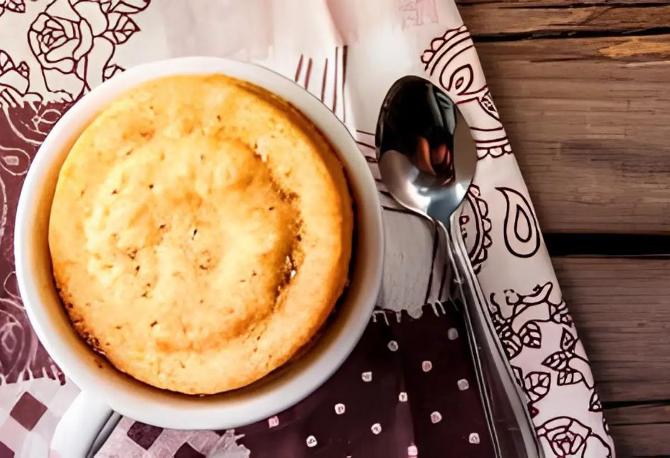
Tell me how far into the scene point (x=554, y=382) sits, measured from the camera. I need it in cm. The camera is 29.5 centimeters from point (x=554, y=382).
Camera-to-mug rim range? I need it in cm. That's 24.7 centimeters.
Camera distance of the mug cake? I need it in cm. The depth is 24.1 centimeters.
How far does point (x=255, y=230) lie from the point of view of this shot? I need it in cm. 23.9 centimeters.
